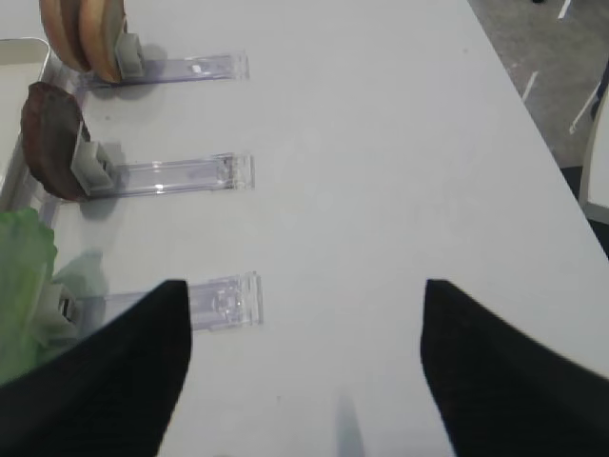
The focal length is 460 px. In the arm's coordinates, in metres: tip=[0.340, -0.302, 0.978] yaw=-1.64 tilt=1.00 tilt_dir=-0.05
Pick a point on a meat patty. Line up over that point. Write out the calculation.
Meat patty: at (52, 140)
Where the gripper would land: (312, 447)
Error right in the image ~ -0.186 m
Error up in the image ~ 0.190 m
Image right, in the arm's axes = (cos(yaw), sin(yaw)) = (cos(-1.64), sin(-1.64)) = (-0.069, -0.998)
Image up, in the arm's axes = (-sin(yaw), cos(yaw)) = (0.998, -0.069)
Move = error right * image right + error up * image up = -0.186 * (-0.069, -0.998) + 0.190 * (0.998, -0.069) = (0.202, 0.173) m
Target = tip + move = (0.340, -0.302) + (0.202, 0.173) = (0.542, -0.129) m
Length of the move = sqrt(0.202**2 + 0.173**2) = 0.266 m
Already lined up (within 0.02 m)? 0.266 >= 0.02, so no
